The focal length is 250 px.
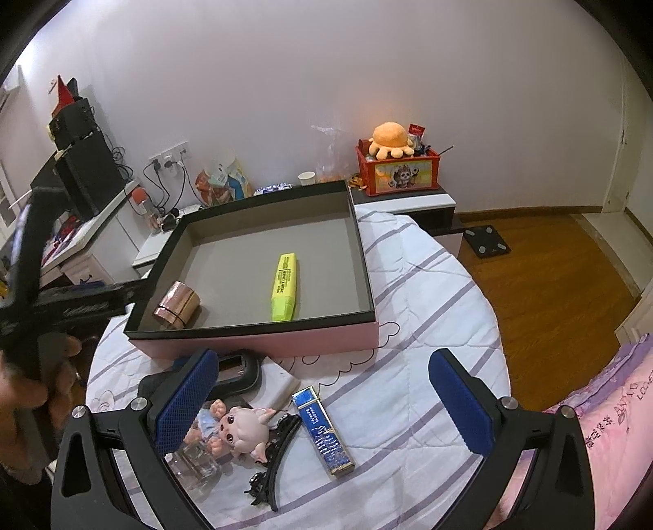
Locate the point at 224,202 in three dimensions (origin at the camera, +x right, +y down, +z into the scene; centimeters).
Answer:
(-45.6, -36.4, 107.9)

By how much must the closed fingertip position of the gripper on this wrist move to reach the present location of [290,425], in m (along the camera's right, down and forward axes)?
(-0.028, 0.087, 0.059)

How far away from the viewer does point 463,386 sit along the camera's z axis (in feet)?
0.25

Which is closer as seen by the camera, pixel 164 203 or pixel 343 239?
pixel 343 239

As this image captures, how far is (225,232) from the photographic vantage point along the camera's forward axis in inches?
16.02

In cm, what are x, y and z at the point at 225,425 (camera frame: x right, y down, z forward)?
(-7.8, 11.8, 16.8)

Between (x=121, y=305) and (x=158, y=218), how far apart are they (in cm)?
120.1

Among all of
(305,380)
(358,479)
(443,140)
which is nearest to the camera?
(358,479)

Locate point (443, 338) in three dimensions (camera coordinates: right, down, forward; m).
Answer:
(0.119, 0.058, 0.222)

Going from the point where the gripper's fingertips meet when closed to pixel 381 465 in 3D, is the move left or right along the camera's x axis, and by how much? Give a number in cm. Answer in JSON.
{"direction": "right", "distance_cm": 4.6}

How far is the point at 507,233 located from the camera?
1.28 metres

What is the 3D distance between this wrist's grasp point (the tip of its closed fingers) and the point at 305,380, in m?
0.11

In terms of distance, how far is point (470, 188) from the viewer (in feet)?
4.04

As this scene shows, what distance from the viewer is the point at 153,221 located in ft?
3.41

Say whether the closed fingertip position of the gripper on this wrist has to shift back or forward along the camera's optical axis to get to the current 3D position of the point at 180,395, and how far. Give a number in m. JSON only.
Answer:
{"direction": "back", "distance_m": 0.055}

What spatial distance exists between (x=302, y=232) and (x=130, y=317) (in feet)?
0.88

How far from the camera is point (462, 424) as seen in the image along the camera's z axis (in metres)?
0.07

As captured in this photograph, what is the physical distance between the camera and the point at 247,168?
109.0 centimetres

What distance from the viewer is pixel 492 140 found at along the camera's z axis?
0.99 meters

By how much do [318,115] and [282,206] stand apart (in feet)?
2.69

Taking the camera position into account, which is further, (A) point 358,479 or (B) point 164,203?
(B) point 164,203

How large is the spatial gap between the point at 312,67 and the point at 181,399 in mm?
1154

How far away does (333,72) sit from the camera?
78.9 centimetres

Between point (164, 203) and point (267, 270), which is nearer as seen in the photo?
point (267, 270)

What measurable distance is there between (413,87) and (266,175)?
826 mm

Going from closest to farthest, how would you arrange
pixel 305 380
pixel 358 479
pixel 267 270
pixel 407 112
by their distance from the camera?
pixel 358 479
pixel 305 380
pixel 267 270
pixel 407 112

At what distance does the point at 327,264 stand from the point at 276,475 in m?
0.24
